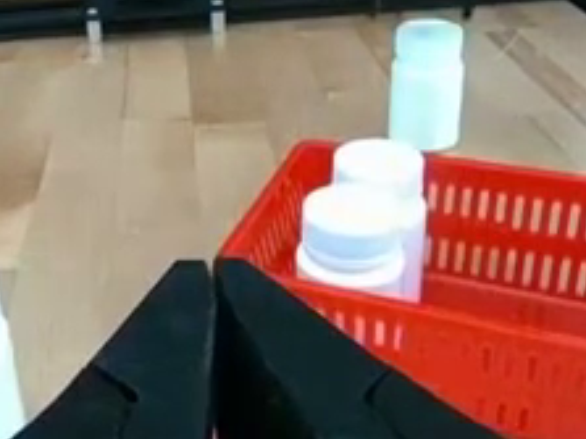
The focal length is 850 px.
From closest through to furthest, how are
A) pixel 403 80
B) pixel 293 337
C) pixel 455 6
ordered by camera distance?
pixel 293 337, pixel 403 80, pixel 455 6

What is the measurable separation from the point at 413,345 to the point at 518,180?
0.105 meters

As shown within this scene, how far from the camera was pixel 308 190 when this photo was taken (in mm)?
389

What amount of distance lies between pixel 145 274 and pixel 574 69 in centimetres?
38.5

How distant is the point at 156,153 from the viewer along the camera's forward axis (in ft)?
1.734

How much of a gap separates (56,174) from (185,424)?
45.8 centimetres

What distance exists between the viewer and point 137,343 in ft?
0.258

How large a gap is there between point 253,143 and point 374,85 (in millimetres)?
127

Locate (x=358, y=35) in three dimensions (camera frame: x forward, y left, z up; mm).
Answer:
(728, -52, 154)

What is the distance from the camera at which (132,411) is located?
0.216ft

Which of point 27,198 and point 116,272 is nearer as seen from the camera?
point 116,272

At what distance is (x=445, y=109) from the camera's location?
52.7 cm

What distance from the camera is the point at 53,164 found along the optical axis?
51.5 cm

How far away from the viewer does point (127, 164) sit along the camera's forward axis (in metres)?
0.517

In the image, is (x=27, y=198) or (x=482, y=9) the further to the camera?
(x=482, y=9)

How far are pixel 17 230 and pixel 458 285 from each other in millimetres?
224

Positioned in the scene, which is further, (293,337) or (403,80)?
(403,80)

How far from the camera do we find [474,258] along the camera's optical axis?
1.301ft

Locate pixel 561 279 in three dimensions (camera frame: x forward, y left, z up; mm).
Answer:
(391, -108, -24)

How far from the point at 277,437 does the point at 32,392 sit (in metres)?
0.288

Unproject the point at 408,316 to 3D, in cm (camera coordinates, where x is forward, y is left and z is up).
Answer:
(29.8, -3.6, -3.1)

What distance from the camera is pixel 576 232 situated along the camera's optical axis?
38.0 cm

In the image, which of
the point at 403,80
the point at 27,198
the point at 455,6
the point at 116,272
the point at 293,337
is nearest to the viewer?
the point at 293,337
